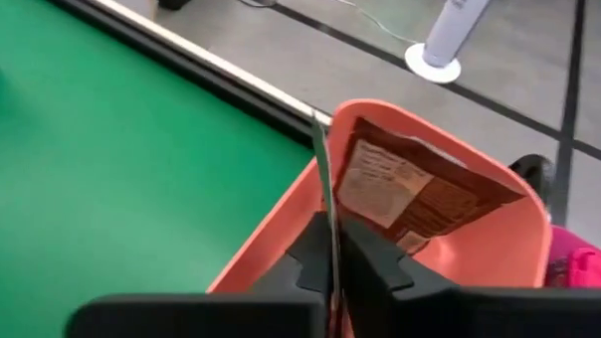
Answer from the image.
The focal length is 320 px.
Question: Please report the distance between the lens and the spot at pixel x=518, y=116.
A: 2.8 m
B: 1.0 m
C: 1.7 m
Answer: C

Question: What's the distance to the spot at pixel x=567, y=111 from the camera position?
A: 1.8 m
B: 0.6 m
C: 1.1 m
Answer: A

Question: the spot at pixel x=215, y=47 or the spot at pixel x=417, y=121 nearer to camera
A: the spot at pixel x=417, y=121
B: the spot at pixel x=215, y=47
Answer: A

Question: Next, the distance between the spot at pixel x=215, y=47 and the spot at pixel x=374, y=292.
A: 1.8 m
B: 2.7 m
Answer: A

Question: Say the depth of the spot at pixel x=582, y=156.
A: 11.0 m
B: 3.1 m
C: 5.8 m
D: 1.6 m
Answer: D

Question: Could you figure out which of the spot at pixel x=374, y=292 and the spot at pixel x=339, y=143 is farther away?
A: the spot at pixel x=374, y=292
B: the spot at pixel x=339, y=143
Answer: B

